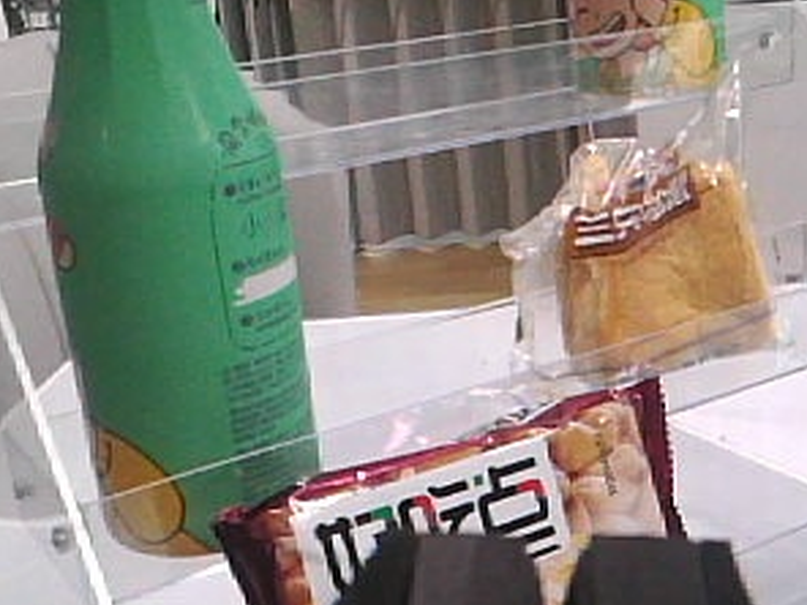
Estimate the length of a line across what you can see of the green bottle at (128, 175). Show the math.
Real size ≈ 6.3 cm
Edge pixels: (42, 190), (279, 151)
Size in the image = √((279 - 42)² + (190 - 151)²) = 240 px
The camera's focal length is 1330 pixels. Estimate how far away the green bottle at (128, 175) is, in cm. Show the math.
Depth = focal length · real size / size in the image = 1330 · 6.3 / 240 = 34.9 cm
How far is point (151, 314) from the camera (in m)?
0.362
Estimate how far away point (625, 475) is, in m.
0.403
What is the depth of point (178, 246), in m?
0.357
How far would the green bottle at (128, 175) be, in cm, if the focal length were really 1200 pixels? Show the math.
Depth = focal length · real size / size in the image = 1200 · 6.3 / 240 = 31.5 cm
